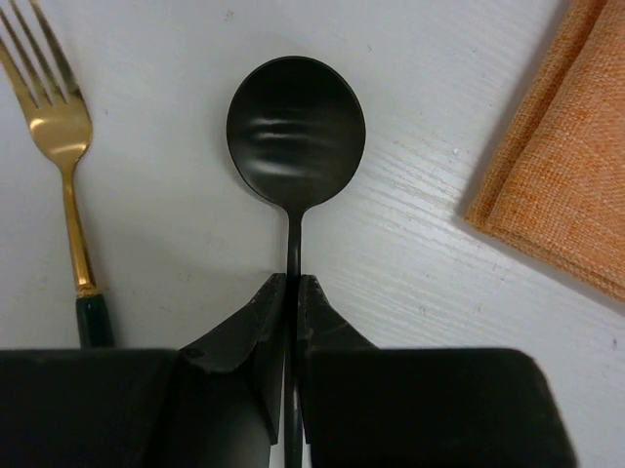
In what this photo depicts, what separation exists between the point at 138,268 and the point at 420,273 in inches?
4.59

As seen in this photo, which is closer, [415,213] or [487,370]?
[487,370]

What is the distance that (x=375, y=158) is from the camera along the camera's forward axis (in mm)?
158

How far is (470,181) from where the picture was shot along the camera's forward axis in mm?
161

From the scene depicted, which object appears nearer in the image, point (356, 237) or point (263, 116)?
point (263, 116)

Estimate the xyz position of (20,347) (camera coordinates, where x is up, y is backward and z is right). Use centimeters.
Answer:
(-4.4, -15.3, -11.9)

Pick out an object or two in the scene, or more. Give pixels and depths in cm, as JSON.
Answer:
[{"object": "spoon", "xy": [295, 132], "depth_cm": 13.8}, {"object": "gold fork", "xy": [61, 137], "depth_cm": 14.8}]

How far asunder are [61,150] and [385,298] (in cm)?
14.3

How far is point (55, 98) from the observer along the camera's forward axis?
147 mm

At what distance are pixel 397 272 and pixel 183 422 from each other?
0.134m

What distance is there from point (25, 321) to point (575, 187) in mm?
221

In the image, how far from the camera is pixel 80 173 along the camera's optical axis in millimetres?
151

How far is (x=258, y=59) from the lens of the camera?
0.153 meters

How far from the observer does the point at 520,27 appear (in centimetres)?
15.8

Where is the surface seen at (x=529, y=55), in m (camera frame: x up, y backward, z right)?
(0.078, -0.159, 0.090)

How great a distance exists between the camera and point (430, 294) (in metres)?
0.163

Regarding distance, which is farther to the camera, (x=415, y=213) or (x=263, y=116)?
(x=415, y=213)

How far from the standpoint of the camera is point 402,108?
0.517ft
